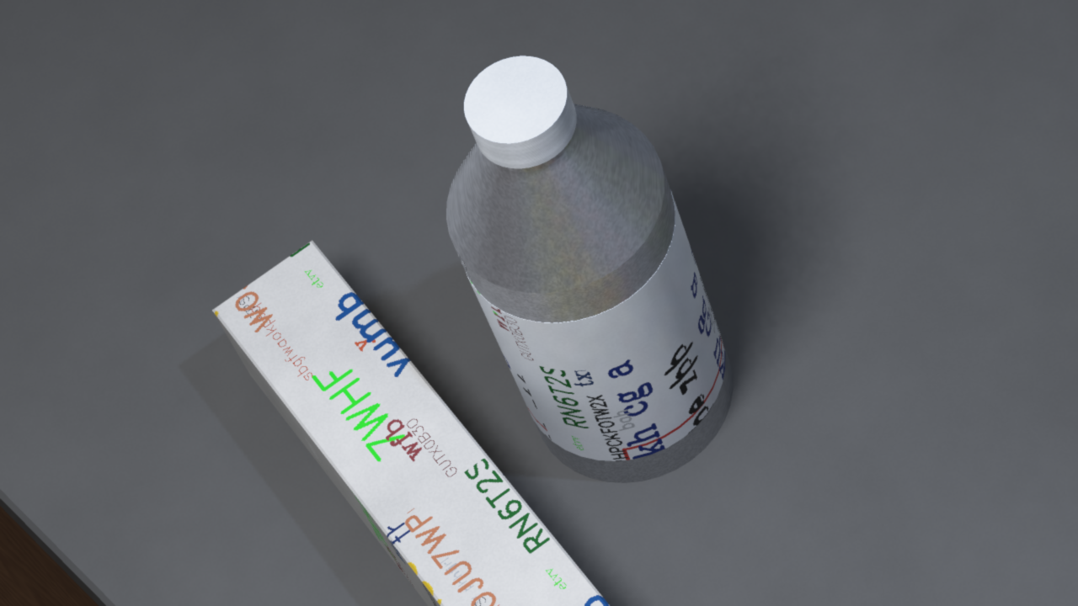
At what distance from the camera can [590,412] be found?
101.2 centimetres

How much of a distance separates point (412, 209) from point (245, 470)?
11.1 centimetres

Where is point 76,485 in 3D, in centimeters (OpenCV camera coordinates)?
(-15.5, 6.1, 109.7)

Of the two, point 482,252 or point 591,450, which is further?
point 591,450

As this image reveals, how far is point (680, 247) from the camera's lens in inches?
38.72

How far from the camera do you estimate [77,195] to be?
45.71 inches

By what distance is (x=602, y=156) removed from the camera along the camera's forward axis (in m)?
0.94

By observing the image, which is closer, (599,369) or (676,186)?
(599,369)

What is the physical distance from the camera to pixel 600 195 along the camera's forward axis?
94.4cm

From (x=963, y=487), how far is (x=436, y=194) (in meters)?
0.22

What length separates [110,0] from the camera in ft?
3.95

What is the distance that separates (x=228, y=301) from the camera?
106.7cm

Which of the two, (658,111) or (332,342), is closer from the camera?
(332,342)

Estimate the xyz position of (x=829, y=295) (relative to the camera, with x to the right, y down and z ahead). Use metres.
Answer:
(0.095, -0.002, 1.070)

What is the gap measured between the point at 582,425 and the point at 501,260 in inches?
3.47

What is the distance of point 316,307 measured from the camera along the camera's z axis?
41.66 inches
